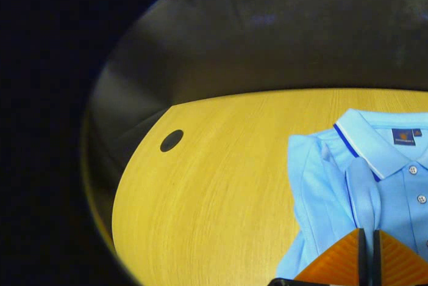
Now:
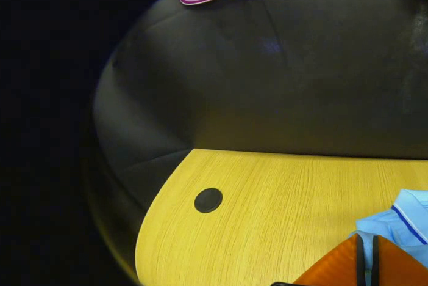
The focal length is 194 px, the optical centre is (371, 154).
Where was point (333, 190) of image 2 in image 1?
[279, 117]
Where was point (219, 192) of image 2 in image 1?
[181, 132]
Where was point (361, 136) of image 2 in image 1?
[311, 64]
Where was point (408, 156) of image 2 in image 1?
[366, 85]
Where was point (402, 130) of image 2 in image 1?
[353, 55]
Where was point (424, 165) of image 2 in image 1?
[385, 95]
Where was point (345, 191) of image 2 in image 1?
[292, 117]
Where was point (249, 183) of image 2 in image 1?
[210, 121]
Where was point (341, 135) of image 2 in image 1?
[291, 65]
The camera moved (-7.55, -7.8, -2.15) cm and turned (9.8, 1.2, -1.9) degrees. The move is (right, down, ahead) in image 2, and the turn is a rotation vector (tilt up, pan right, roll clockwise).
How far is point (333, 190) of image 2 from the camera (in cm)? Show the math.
In image 1: (279, 117)
Lens distortion: too large to triangulate
Estimated depth ~ 26.8 cm
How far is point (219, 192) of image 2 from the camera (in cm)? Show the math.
In image 1: (181, 132)
Lens distortion: too large to triangulate
Estimated depth ~ 22.4 cm
